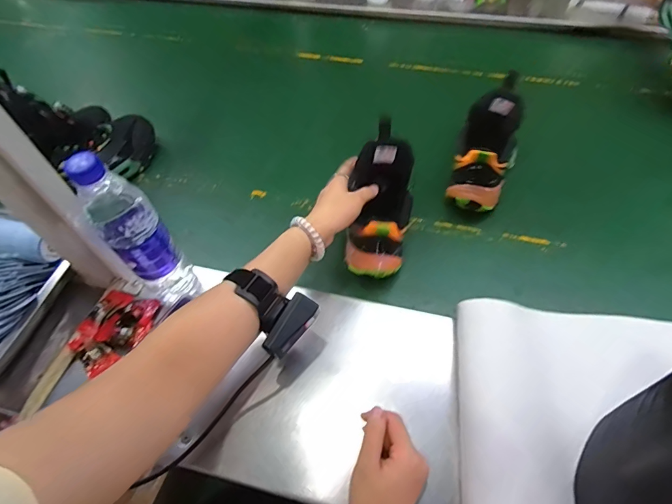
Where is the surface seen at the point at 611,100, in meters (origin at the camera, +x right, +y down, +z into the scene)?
(0.535, -0.294, 0.775)

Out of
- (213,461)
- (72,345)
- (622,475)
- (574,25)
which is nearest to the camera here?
(622,475)

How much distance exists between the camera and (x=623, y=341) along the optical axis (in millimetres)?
428

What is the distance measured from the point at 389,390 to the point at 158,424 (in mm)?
272

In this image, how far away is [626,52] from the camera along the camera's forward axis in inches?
33.43

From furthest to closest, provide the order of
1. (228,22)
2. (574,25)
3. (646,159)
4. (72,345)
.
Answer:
(228,22) → (574,25) → (646,159) → (72,345)

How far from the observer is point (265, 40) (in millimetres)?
962

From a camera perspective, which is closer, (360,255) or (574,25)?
(360,255)

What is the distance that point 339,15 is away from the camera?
97.7cm

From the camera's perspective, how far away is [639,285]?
0.548 meters

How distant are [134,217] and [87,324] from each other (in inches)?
6.44

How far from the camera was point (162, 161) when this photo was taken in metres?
0.737

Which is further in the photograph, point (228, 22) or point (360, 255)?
point (228, 22)

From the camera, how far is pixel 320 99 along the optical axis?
98.4cm

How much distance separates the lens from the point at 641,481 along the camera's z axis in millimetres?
312

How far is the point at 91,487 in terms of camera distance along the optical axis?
0.889ft

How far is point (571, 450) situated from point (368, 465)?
0.198 metres

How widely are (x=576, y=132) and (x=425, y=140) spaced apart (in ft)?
1.381

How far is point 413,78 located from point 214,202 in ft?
2.060

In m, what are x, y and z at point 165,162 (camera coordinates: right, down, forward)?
(-0.314, -0.164, 0.736)

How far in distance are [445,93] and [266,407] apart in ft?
2.911

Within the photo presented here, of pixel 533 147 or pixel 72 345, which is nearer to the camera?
pixel 72 345

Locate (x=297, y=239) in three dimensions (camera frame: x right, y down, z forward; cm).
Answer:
(-4.5, -1.5, 46.0)
